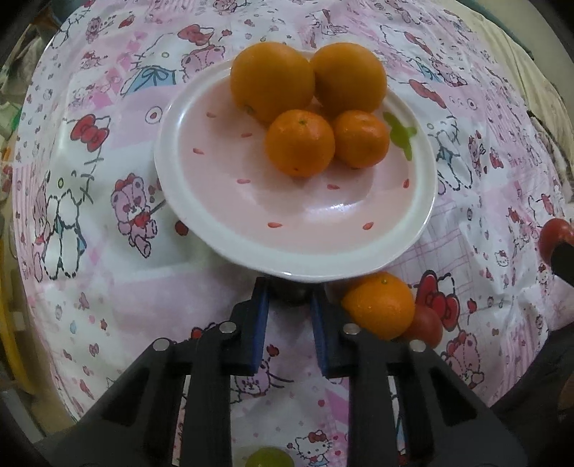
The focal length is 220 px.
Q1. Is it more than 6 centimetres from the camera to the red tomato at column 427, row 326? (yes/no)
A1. Yes

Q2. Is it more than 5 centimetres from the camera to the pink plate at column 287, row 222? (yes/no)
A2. Yes

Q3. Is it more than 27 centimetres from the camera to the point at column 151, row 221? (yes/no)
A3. No

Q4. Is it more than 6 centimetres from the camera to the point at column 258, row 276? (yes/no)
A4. Yes

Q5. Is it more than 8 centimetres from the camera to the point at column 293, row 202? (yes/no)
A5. Yes

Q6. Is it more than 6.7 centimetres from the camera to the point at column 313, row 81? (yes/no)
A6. Yes

